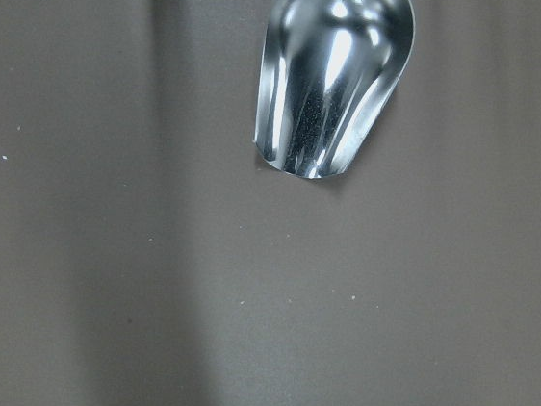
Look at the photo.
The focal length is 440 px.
Question: please estimate depth for the metal scoop seen at 333,69
[inches] Answer in a sentence.
Answer: The distance between the lens and the metal scoop seen at 333,69 is 11.8in.

Question: What's the depth to the spot at 204,175 (inches)? Answer in a sentence.
Answer: The z-distance from the camera to the spot at 204,175 is 12.8in.

Question: From the viewpoint of this shot, is the spot at 191,342 under 30in away?
Answer: yep

Question: Tell me how far into the scene the spot at 110,280 sits, measured from the camera. [inches] Answer in a sentence.
Answer: From where the picture was taken, the spot at 110,280 is about 12.9in away.

Question: distance from camera to the spot at 25,35 (inches)? Answer in a sentence.
Answer: From the viewpoint of this photo, the spot at 25,35 is 12.4in away.

